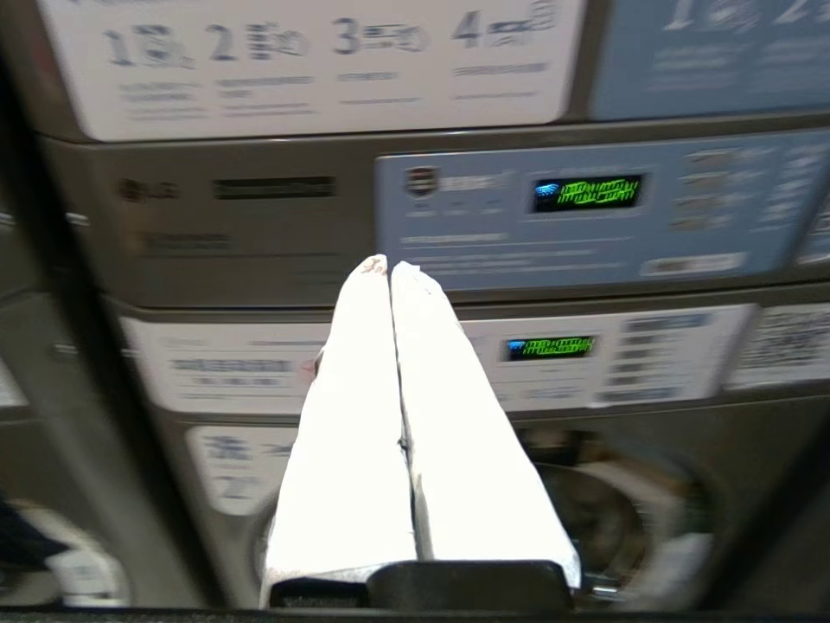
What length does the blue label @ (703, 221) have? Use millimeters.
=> 286 millimeters
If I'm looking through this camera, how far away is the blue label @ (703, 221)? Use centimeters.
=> 37.4 centimeters
